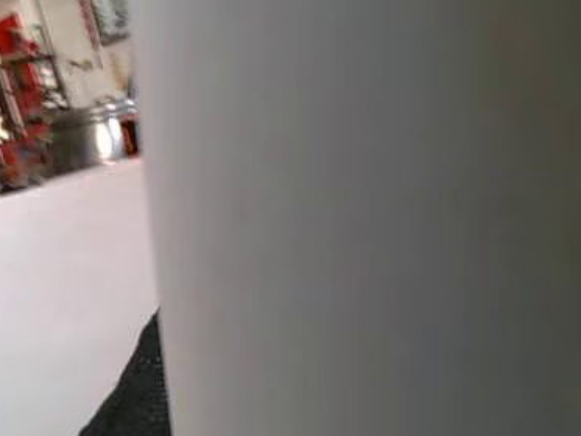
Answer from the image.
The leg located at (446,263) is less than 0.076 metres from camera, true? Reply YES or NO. YES.
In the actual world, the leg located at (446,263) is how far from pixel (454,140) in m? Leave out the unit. 0.008
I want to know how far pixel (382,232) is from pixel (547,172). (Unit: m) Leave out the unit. 0.011
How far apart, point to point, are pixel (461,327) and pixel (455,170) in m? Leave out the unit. 0.011
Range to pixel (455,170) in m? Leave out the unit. 0.040
